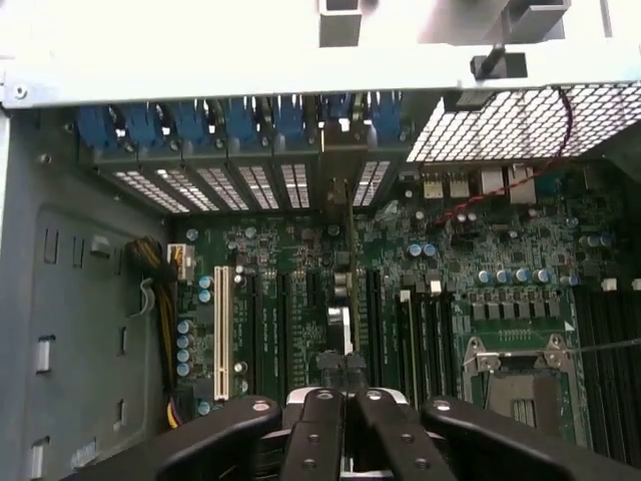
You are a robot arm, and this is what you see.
* **point <255, 174> distance from lens:** 0.20 m.
* **camera range to point <139, 395>:** 0.23 m.
* **lens-to-point <243, 100> distance:** 0.16 m.
